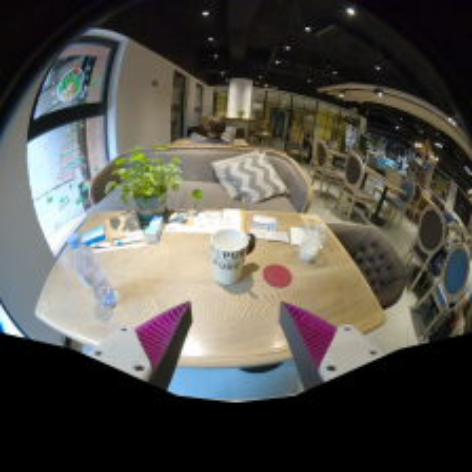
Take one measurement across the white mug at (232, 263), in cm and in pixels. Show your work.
Actual size ≈ 13.9 cm
Edges: (232, 230), (232, 283)
Size in pixels = 283 − 230 = 53 px
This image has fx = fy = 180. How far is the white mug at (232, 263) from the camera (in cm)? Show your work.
Distance from the camera = focal length × actual size / size in pixels = 180 × 13.9 / 53 = 47.2 cm
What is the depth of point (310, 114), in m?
4.919
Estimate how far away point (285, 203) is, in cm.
139.4
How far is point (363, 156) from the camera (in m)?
4.656
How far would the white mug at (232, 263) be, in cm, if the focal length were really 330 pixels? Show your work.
Distance from the camera = focal length × actual size / size in pixels = 330 × 13.9 / 53 = 86.5 cm
